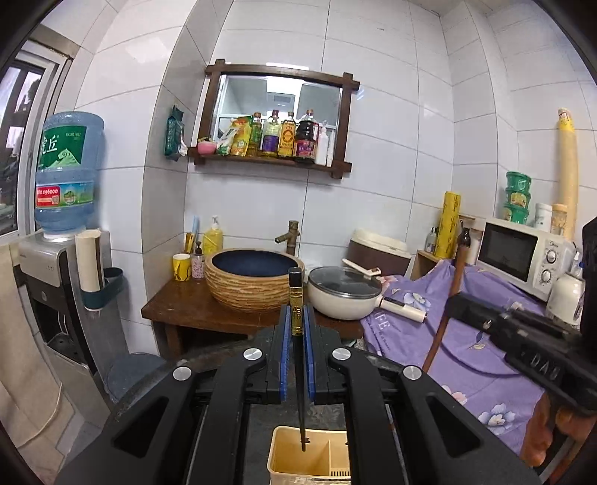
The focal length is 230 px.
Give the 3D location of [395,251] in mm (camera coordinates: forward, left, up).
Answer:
(963, -435, -1)

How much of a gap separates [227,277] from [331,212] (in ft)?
2.085

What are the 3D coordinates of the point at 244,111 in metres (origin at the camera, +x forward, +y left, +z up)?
(0.960, 0.266, 0.688)

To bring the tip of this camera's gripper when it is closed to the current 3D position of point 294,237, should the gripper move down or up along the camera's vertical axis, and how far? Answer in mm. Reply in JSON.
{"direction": "up", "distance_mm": 95}

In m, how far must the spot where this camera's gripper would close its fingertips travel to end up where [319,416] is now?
0.409

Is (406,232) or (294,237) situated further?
(406,232)

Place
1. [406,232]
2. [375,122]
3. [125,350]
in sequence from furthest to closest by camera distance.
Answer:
[406,232]
[375,122]
[125,350]

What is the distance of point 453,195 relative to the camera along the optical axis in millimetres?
977

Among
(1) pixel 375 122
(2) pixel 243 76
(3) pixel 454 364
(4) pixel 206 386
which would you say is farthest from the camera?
(1) pixel 375 122

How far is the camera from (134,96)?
51.7cm

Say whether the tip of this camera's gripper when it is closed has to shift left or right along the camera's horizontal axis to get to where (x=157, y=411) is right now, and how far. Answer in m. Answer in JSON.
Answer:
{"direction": "left", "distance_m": 0.044}

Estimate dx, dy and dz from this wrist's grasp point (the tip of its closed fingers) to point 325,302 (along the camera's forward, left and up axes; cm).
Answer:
(64.3, -9.2, -14.2)

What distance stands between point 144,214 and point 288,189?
65.9 cm

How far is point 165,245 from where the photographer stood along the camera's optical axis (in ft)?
2.818

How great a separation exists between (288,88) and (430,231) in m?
1.130

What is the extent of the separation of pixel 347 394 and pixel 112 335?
39.54 inches

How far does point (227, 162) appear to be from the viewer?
3.310 feet

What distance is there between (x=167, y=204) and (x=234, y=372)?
3.141 feet

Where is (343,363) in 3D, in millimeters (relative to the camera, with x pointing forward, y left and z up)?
(72, -16, -39)

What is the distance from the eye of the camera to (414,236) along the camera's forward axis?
1212 mm

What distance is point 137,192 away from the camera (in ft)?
2.024

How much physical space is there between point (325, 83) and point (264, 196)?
0.675 m

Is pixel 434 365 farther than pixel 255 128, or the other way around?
pixel 255 128

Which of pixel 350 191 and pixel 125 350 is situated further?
pixel 350 191

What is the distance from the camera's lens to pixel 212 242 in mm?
1016

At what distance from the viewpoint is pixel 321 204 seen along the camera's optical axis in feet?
3.642

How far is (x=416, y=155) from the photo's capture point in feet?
3.578
